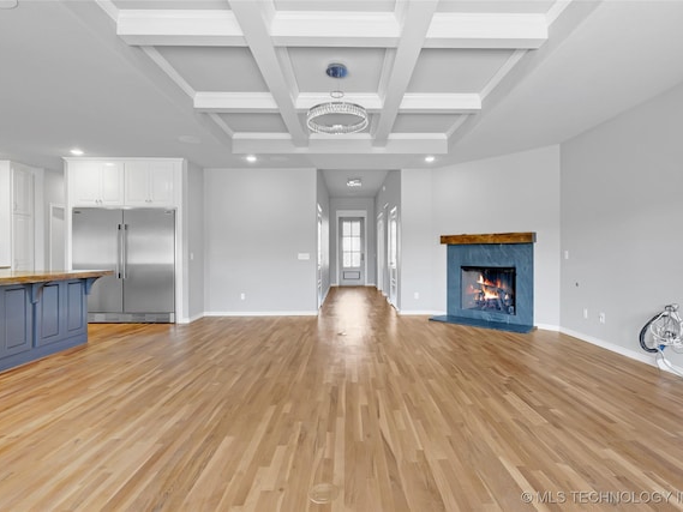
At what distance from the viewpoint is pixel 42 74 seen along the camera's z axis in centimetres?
312

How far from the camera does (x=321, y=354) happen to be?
3893mm

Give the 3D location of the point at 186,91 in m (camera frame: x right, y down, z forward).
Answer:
(-1.66, -1.77, 3.82)

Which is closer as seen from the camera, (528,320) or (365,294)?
(528,320)

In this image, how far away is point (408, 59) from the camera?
2.94 m

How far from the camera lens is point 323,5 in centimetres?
256

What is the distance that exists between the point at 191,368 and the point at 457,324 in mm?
3816

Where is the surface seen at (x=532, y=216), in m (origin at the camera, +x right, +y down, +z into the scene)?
(2.91, -0.60, 5.16)

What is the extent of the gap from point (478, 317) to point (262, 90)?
4.60m

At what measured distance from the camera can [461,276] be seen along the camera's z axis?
233 inches

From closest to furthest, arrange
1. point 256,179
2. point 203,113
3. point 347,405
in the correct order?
point 347,405 < point 203,113 < point 256,179

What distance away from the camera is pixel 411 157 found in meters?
5.55

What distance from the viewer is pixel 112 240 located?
19.0 ft

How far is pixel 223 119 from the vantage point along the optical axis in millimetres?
4672

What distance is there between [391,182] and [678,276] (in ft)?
17.0

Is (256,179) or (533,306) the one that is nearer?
(533,306)

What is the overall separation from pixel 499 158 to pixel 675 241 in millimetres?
2771

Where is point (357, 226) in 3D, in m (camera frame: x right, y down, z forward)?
(0.55, -1.01, 11.71)

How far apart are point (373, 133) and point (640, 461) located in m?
4.50

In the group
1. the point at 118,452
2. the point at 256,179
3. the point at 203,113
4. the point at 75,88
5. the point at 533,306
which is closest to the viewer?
the point at 118,452

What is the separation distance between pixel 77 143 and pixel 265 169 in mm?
2668

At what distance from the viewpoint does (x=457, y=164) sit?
19.6ft

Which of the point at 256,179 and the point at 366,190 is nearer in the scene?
the point at 256,179
